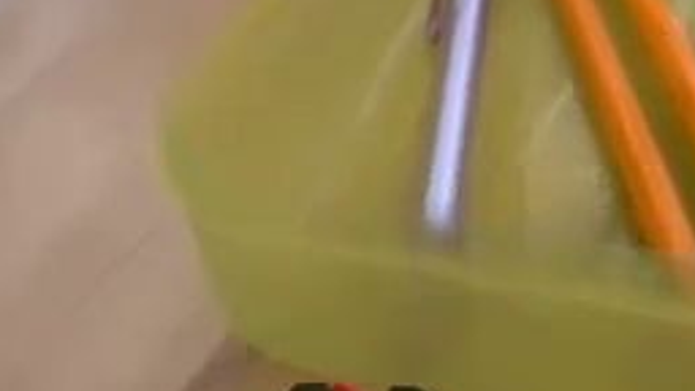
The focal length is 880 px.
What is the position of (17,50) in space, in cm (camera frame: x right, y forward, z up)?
(-8.4, 22.2, 3.7)

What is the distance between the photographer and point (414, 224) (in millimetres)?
150

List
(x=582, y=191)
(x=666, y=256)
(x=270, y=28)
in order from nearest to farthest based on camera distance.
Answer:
(x=666, y=256), (x=582, y=191), (x=270, y=28)

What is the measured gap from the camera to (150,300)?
0.15m

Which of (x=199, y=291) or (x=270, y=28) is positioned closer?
(x=199, y=291)

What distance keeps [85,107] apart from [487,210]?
0.10m

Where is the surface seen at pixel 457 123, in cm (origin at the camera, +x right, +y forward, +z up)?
(2.0, 16.5, 1.3)

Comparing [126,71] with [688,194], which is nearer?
[688,194]

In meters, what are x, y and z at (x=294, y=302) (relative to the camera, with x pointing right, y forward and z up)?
(-0.008, 0.128, -0.016)

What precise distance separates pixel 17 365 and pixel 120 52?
9.7cm

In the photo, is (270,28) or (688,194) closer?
(688,194)

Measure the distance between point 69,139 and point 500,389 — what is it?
0.12 metres

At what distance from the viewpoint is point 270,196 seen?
0.522 ft

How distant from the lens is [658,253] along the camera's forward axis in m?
0.14

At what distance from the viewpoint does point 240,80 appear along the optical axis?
0.19 metres

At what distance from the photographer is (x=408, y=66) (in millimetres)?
187

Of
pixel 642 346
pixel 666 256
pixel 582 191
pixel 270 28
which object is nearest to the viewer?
pixel 642 346

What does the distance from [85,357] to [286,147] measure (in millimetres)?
55

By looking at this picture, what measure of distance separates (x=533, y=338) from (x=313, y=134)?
0.235ft

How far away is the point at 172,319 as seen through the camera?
14.8cm

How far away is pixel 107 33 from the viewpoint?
0.735 ft

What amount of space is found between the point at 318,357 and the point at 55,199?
0.07 metres

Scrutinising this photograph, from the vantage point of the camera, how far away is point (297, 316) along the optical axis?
0.13 metres
